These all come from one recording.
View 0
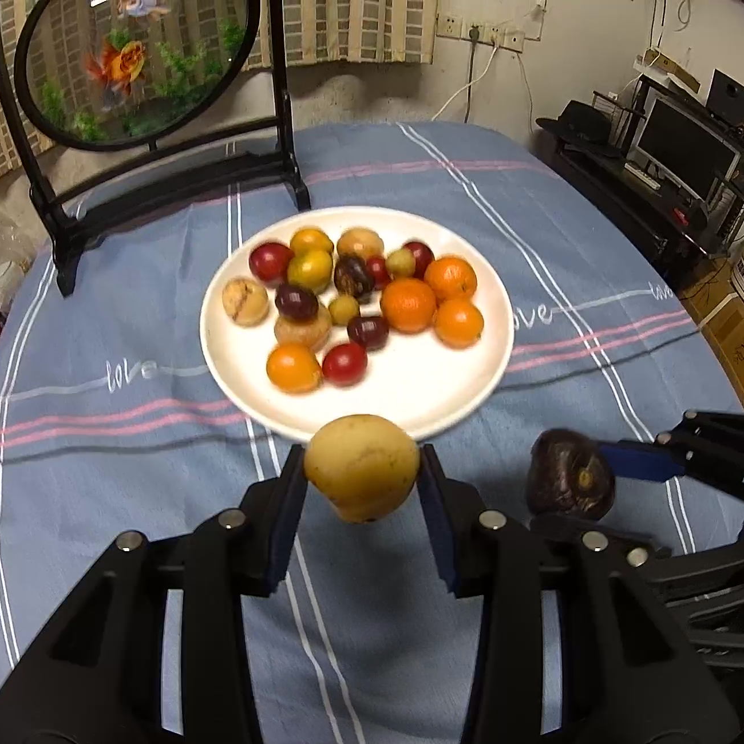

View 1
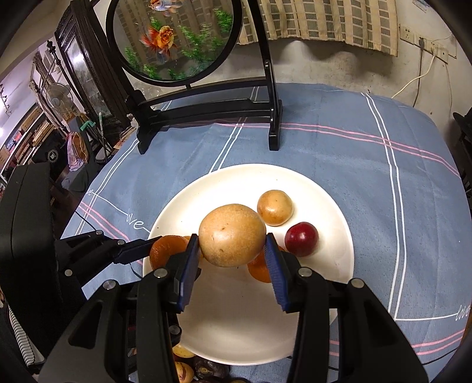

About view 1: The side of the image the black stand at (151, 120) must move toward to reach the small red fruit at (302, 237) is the right.
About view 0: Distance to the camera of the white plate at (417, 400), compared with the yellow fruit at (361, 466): farther.
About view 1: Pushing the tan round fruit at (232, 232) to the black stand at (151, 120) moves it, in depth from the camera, farther
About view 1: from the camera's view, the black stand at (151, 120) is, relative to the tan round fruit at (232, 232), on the left.
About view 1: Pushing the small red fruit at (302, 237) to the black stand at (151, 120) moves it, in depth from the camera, farther
